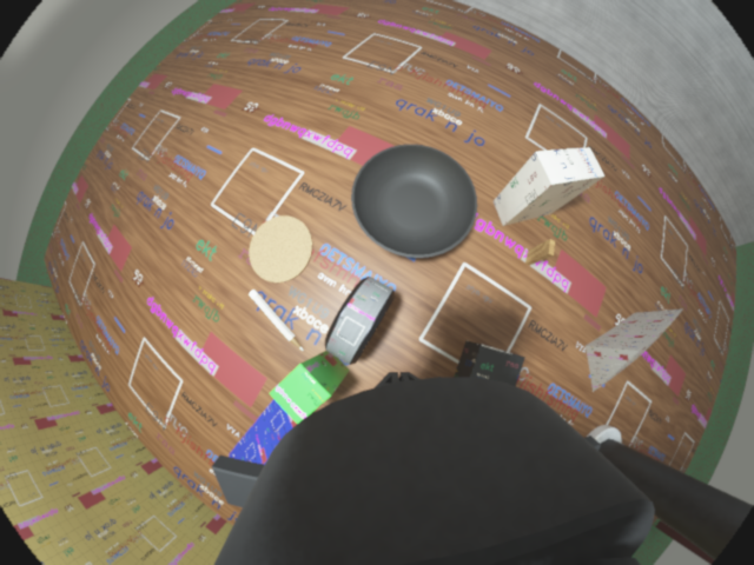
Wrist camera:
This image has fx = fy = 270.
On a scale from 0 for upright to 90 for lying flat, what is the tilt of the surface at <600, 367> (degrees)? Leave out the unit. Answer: 0
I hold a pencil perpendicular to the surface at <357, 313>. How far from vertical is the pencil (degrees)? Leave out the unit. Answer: 8
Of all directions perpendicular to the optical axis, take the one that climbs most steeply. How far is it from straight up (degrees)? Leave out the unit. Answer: 82
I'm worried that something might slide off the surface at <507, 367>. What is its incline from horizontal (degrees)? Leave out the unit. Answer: 0
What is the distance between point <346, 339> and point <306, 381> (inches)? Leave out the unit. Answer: 2
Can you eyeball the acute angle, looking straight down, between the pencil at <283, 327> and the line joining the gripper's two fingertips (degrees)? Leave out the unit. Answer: 45
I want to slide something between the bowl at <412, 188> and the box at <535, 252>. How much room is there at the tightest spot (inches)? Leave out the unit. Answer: 3
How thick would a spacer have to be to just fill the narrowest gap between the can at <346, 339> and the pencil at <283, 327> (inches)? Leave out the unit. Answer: 2
